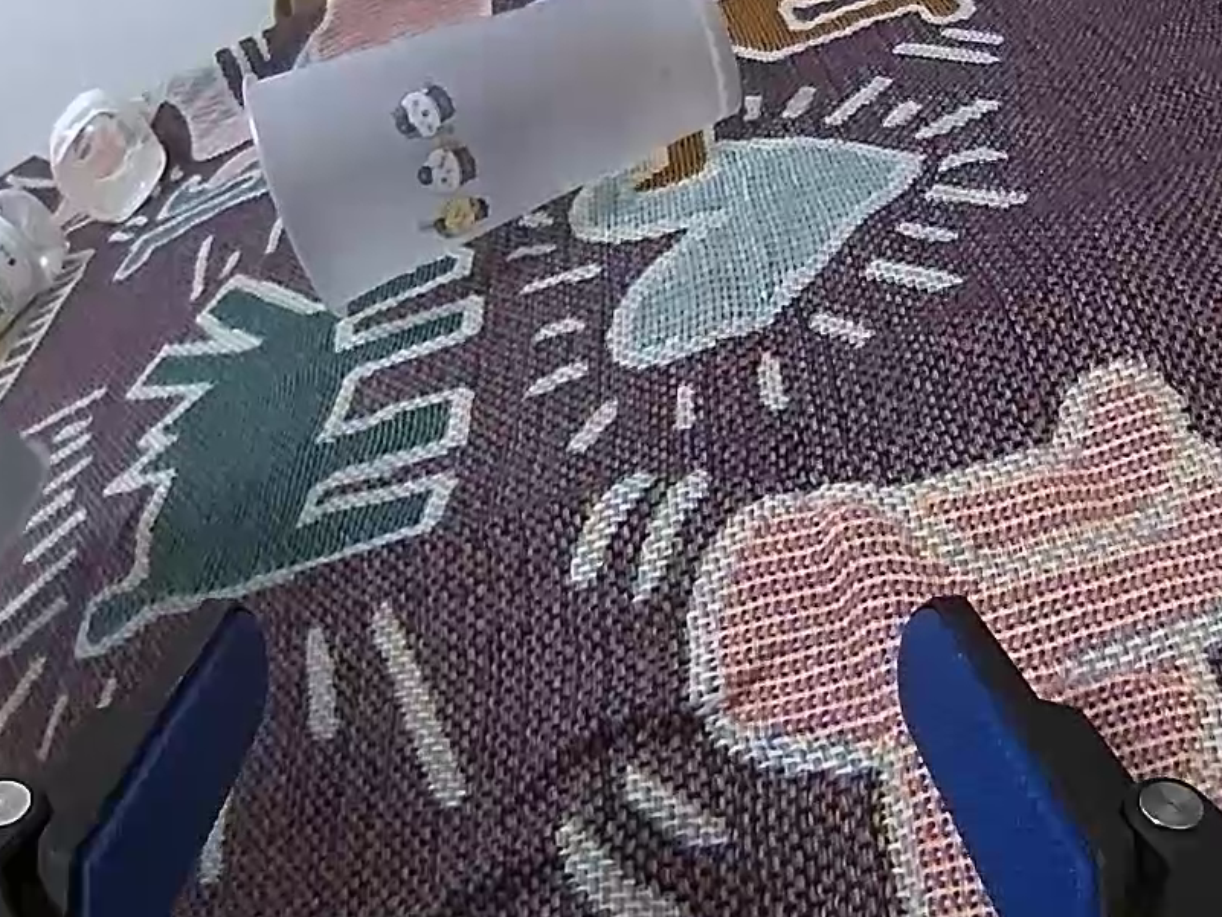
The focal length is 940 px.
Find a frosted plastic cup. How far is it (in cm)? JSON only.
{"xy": [406, 147], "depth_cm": 27.4}
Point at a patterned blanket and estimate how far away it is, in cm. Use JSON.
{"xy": [1093, 292], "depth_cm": 19.4}
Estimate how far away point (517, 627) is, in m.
0.19
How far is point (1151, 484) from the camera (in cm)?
15.6
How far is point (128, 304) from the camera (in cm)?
41.6
